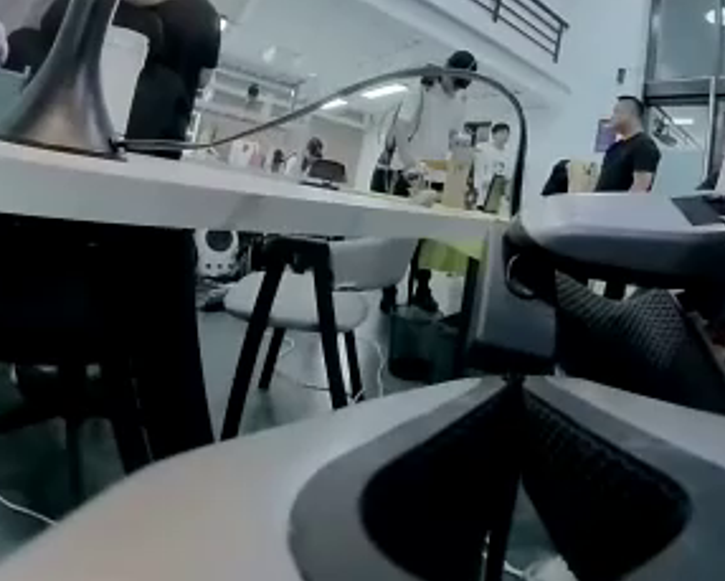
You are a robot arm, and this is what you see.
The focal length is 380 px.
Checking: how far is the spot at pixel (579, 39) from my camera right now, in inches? Estimated at 142.3 in.
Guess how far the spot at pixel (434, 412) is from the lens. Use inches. 3.7 in from the camera.
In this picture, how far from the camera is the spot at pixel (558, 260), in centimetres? It's roughly 11.0 cm from the lens.
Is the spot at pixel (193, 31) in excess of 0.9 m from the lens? Yes
